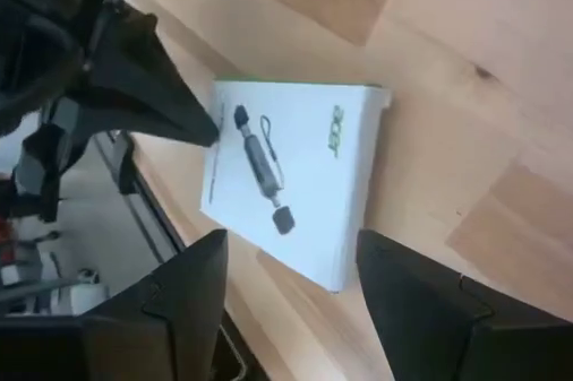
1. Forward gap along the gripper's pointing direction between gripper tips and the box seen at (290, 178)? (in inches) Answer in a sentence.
The along-axis distance from the fingertips to the box seen at (290, 178) works out to 2.8 in.
